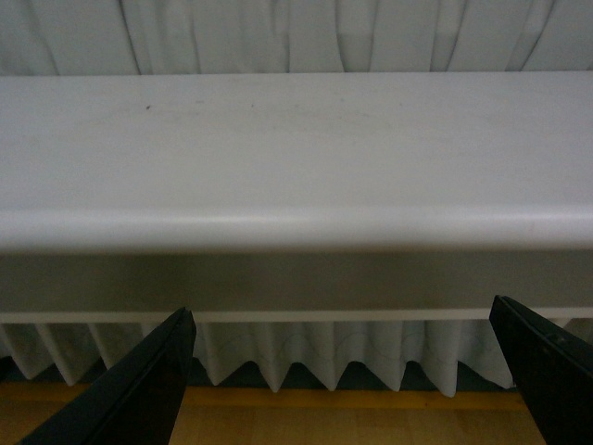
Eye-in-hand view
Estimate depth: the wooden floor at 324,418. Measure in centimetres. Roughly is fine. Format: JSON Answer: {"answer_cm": 84}
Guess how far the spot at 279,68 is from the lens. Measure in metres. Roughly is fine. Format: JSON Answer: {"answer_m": 0.56}
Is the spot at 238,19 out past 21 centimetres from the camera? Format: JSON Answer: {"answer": true}
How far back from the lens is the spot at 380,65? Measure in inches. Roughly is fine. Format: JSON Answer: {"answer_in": 22}
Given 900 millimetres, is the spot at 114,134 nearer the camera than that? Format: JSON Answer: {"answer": true}
